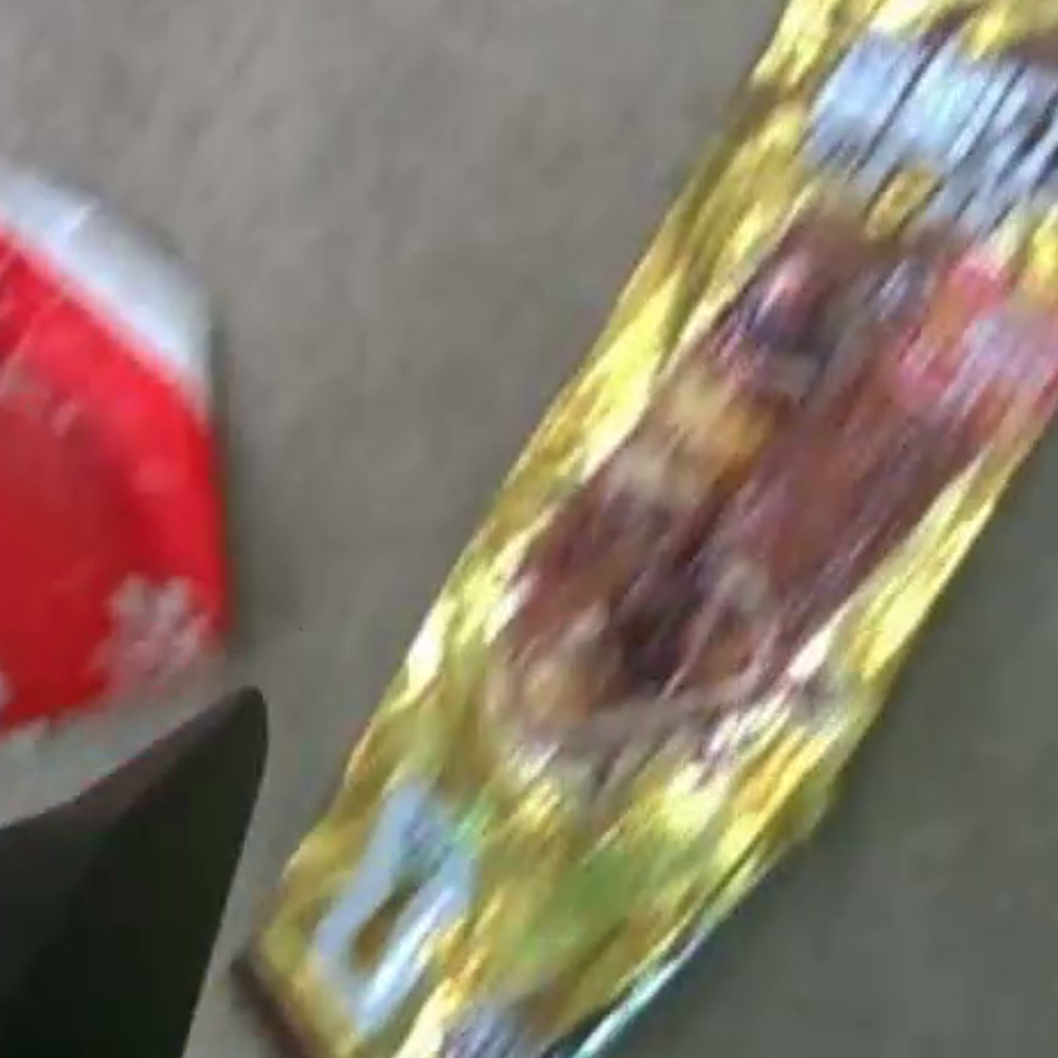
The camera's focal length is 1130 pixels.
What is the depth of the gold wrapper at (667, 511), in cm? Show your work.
Real span: about 7.1 cm
Edge pixels: (533, 433), (906, 650)
Span in pixels = sqrt((906 - 533)^2 + (650 - 433)^2) = 432 px
Distance = focal length * real span / span in pixels = 1130 * 7.1 / 432 = 18.6 cm
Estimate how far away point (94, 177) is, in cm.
24.8
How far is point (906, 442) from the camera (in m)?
0.177
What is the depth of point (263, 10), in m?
0.241
